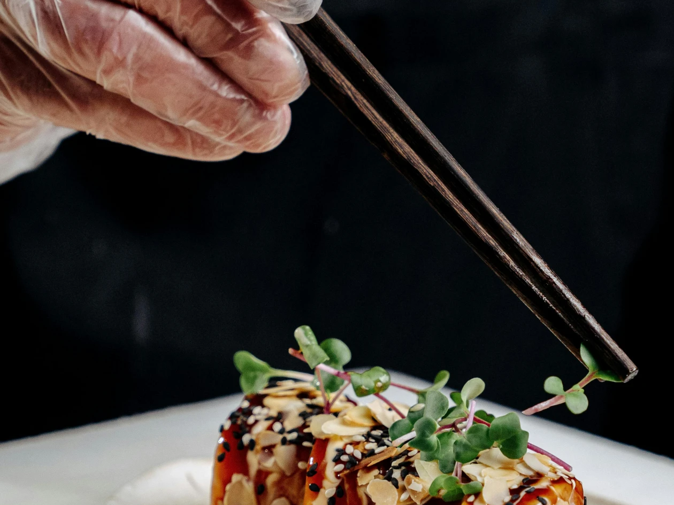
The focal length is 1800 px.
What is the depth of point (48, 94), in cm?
57.1
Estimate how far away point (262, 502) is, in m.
0.566
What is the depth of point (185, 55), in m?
0.525
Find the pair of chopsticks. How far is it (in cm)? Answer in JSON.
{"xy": [449, 188], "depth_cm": 51.6}
